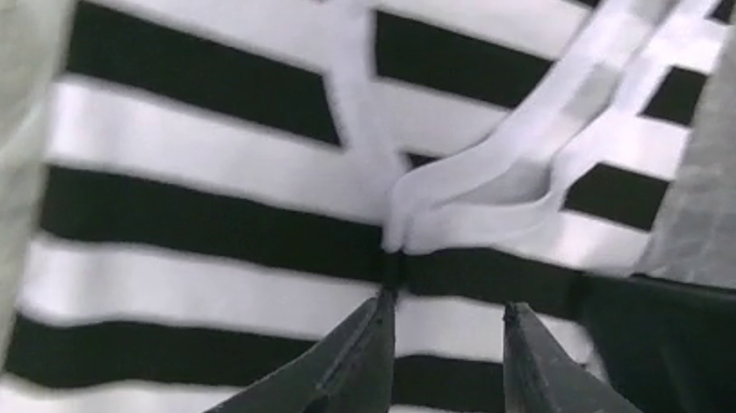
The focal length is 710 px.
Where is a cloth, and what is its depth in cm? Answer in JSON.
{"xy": [419, 27], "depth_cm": 20.7}
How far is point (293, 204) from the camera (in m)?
0.202
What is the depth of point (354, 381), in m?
0.099
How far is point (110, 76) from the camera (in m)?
0.170
